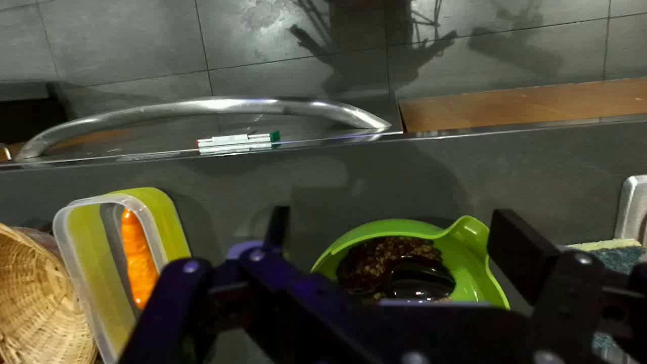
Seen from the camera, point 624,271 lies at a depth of 34.7 cm.
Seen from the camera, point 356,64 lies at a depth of 113.7 cm.
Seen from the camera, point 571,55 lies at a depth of 106.3 cm.
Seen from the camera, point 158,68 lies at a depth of 121.0 cm.
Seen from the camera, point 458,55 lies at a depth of 110.1 cm.
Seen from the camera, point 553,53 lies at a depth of 106.8 cm.
